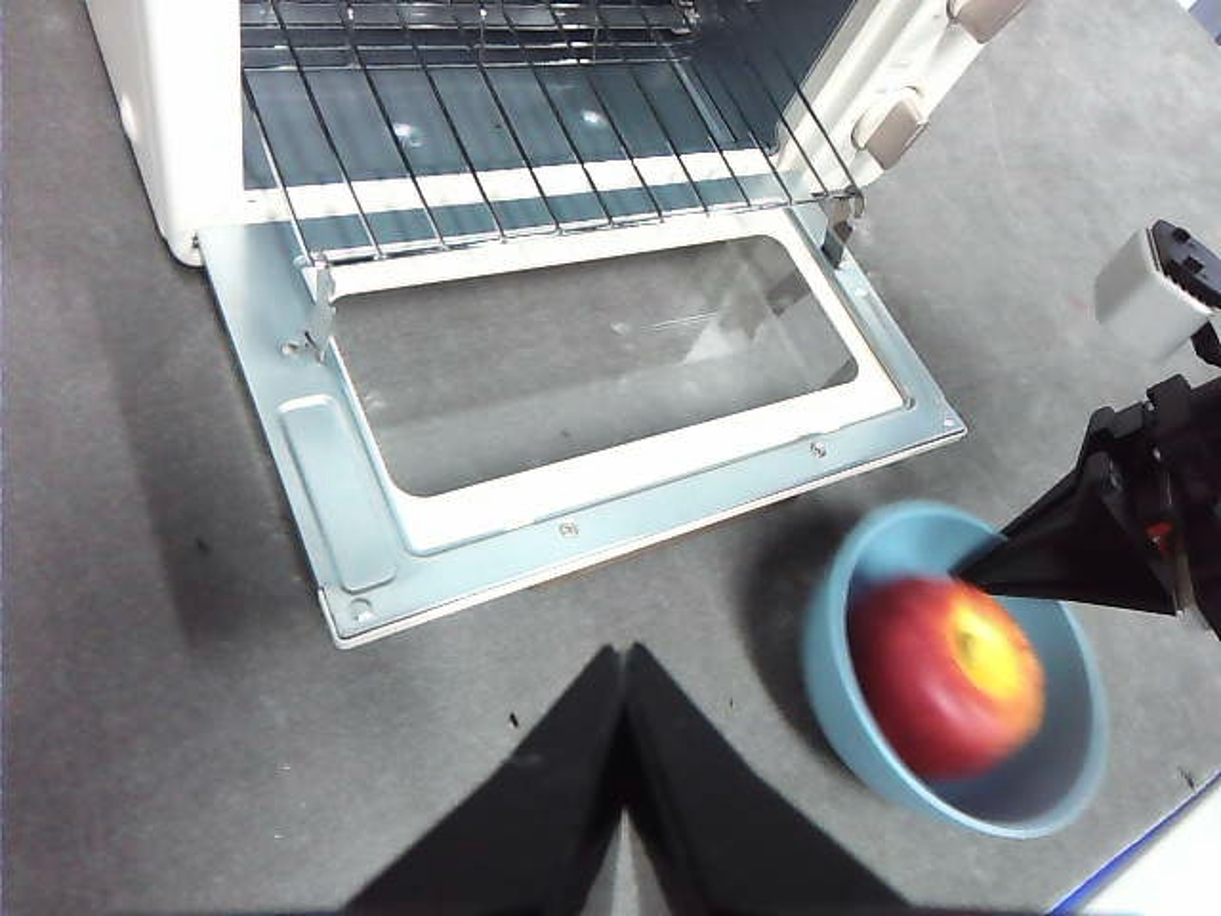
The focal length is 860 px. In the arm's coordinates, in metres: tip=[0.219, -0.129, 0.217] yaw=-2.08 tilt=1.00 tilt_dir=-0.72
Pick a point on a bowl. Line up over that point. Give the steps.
Bowl: pixel (855, 722)
Where the gripper would land: (440, 893)
Offset right in the picture ≈ 0.131 m
Offset up in the picture ≈ 0.051 m
Picture right, in the arm's axes = (cos(yaw), sin(yaw)) = (cos(-2.08), sin(-2.08)) = (-0.487, -0.873)
Picture up, in the arm's axes = (-sin(yaw), cos(yaw)) = (0.873, -0.487)
Move = offset right · picture right + offset up · picture up = 0.131 · (-0.487, -0.873) + 0.051 · (0.873, -0.487) = (-0.019, -0.139) m
Target = tip + move = (0.219, -0.129) + (-0.019, -0.139) = (0.200, -0.268) m
Length of the move = √((-0.019)² + (-0.139)²) = 0.140 m
Lined up before moving (within 0.02 m)? 0.140 ≥ 0.02, so no
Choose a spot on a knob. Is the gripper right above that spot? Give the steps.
Knob: pixel (893, 128)
Where the gripper would land: (440, 893)
Offset right in the picture ≈ 0.172 m
Offset up in the picture ≈ 0.336 m
Picture right, in the arm's axes = (cos(yaw), sin(yaw)) = (cos(-2.08), sin(-2.08)) = (-0.487, -0.873)
Picture up, in the arm's axes = (-sin(yaw), cos(yaw)) = (0.873, -0.487)
Move = offset right · picture right + offset up · picture up = 0.172 · (-0.487, -0.873) + 0.336 · (0.873, -0.487) = (0.210, -0.314) m
Target = tip + move = (0.219, -0.129) + (0.210, -0.314) = (0.429, -0.443) m
Length of the move = √(0.210² + (-0.314)²) = 0.378 m
Lined up (within 0.02 m)? 0.378 ≥ 0.02, so no
